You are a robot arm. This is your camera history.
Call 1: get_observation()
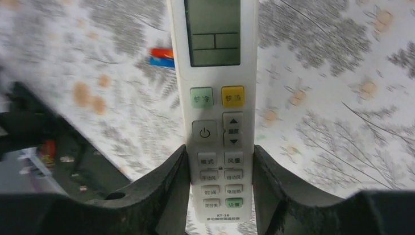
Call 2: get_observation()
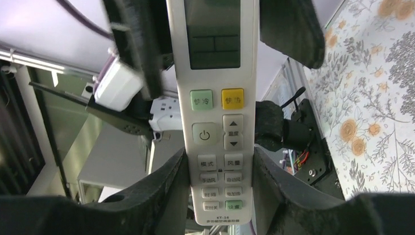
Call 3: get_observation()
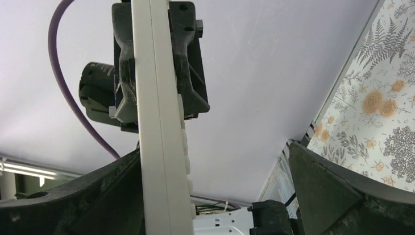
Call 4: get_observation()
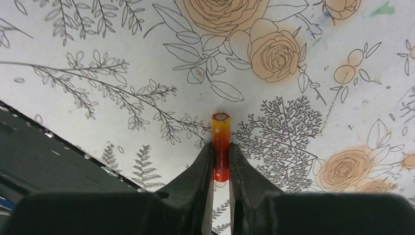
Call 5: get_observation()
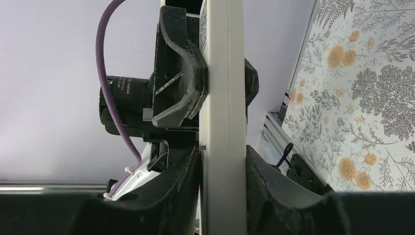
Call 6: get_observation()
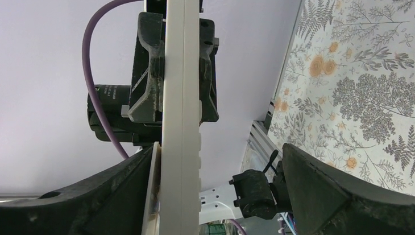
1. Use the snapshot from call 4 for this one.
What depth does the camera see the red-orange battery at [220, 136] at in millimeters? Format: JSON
{"value_mm": 137}
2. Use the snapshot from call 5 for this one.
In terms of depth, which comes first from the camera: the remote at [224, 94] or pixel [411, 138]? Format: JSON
{"value": "remote at [224, 94]"}
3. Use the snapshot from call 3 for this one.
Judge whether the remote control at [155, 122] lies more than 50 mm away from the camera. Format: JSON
{"value": true}
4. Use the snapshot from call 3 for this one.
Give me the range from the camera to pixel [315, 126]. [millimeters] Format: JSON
{"value_mm": 628}
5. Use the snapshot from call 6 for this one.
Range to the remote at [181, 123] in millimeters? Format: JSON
{"value_mm": 130}
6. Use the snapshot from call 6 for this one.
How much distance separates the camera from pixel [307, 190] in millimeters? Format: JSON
{"value_mm": 101}
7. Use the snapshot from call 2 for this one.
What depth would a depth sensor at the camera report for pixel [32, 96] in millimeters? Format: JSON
{"value_mm": 2840}
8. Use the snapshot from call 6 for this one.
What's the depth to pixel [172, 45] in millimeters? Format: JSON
{"value_mm": 140}
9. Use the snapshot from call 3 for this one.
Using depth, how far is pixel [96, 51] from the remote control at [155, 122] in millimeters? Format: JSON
{"value_mm": 590}
